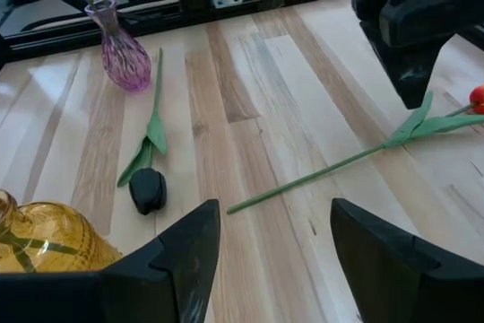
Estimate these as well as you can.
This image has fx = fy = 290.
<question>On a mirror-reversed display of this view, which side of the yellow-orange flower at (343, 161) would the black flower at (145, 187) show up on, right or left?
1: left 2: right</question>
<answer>2</answer>
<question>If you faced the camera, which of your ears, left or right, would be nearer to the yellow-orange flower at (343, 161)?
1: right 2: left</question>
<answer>2</answer>
